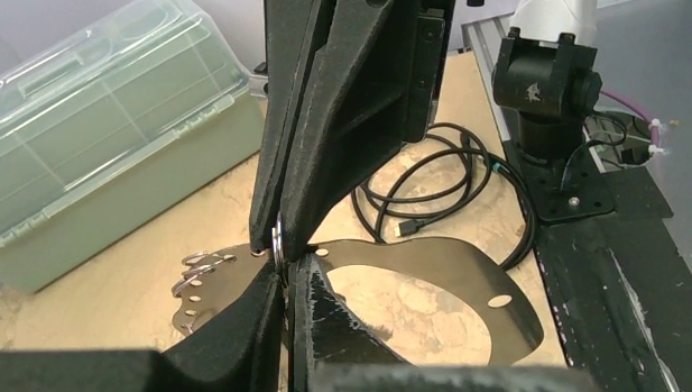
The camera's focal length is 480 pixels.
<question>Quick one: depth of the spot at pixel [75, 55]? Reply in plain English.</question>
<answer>The spot at pixel [75, 55] has a depth from the camera of 58.7 centimetres.</answer>
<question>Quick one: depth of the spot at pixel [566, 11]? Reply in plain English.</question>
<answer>The spot at pixel [566, 11] has a depth from the camera of 40.9 centimetres.</answer>
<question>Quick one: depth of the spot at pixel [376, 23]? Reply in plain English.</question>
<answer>The spot at pixel [376, 23] has a depth from the camera of 13.8 centimetres.</answer>
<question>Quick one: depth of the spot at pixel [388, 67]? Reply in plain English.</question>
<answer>The spot at pixel [388, 67] has a depth from the camera of 16.8 centimetres.</answer>
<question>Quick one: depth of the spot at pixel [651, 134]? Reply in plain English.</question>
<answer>The spot at pixel [651, 134] has a depth from the camera of 51.5 centimetres.</answer>
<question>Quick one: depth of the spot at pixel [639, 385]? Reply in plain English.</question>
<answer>The spot at pixel [639, 385] has a depth from the camera of 37.4 centimetres.</answer>
